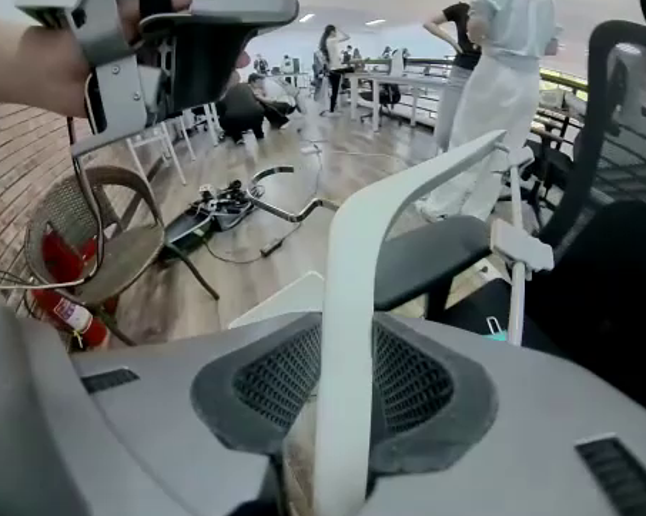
<question>What depth does the camera see point (318, 121) at? No need to be exact.</question>
<answer>I'd say 301 cm.</answer>
<question>What depth does the camera see point (267, 295) at? No need to be exact.</question>
<answer>I'd say 101 cm.</answer>
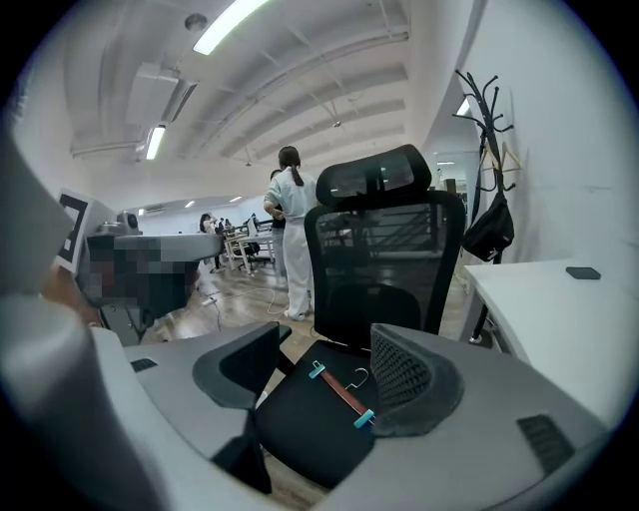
<question>What depth does the camera see point (395, 214) at? No need to be exact.</question>
<answer>I'd say 42 cm.</answer>
<question>What depth does the camera see point (240, 181) at? No need to be exact.</question>
<answer>I'd say 478 cm.</answer>
